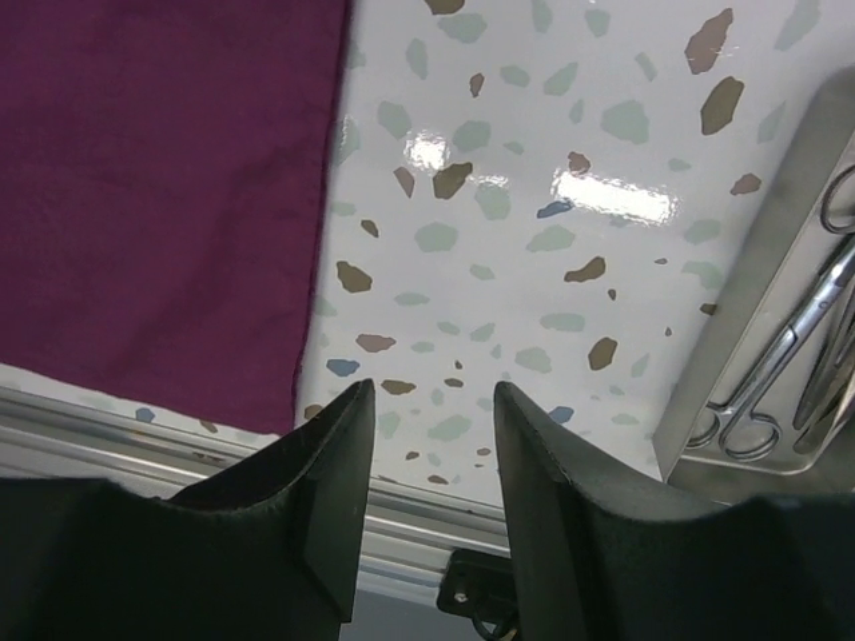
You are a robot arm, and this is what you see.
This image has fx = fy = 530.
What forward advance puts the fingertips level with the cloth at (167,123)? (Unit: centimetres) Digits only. 12.6
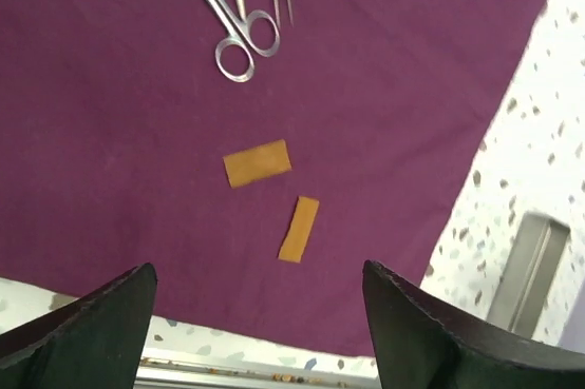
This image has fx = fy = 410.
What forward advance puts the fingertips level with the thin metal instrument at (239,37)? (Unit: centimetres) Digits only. 21.0
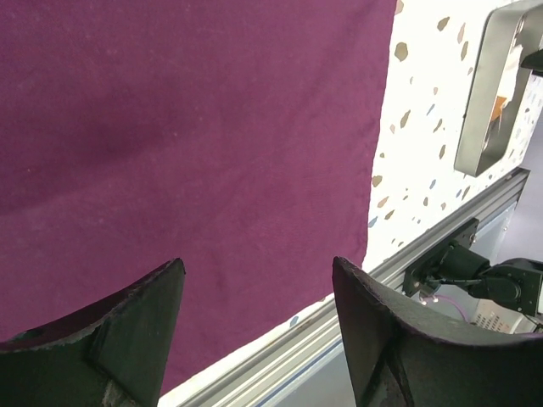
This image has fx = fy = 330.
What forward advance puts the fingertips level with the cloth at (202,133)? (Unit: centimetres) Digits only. 9.4
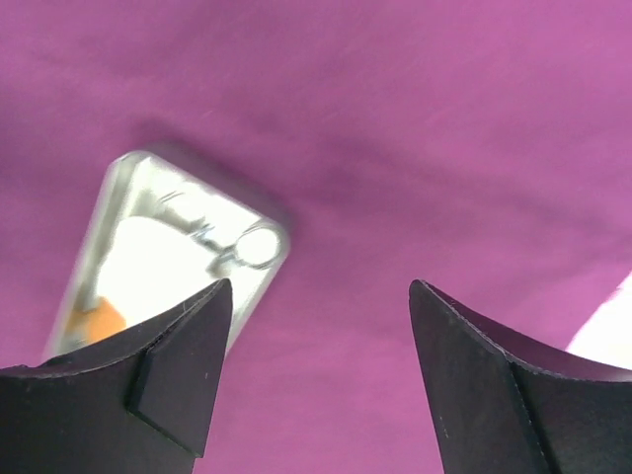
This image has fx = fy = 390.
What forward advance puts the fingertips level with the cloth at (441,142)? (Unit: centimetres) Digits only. 7.2
